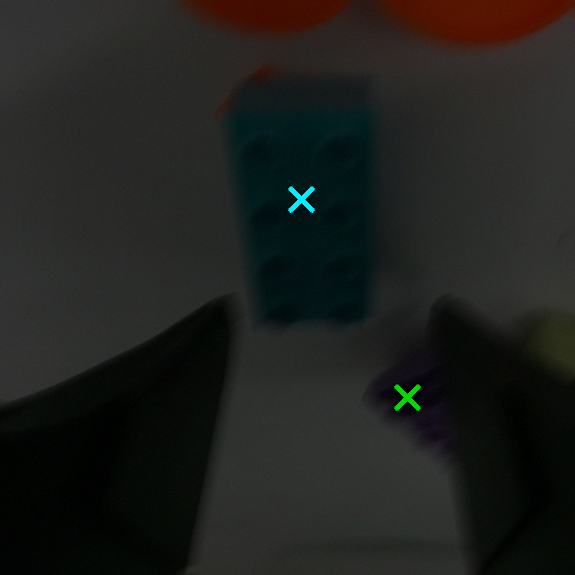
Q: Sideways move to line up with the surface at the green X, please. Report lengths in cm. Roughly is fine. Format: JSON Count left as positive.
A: {"left_cm": -2}
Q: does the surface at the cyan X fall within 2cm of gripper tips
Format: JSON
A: {"estimate": false}
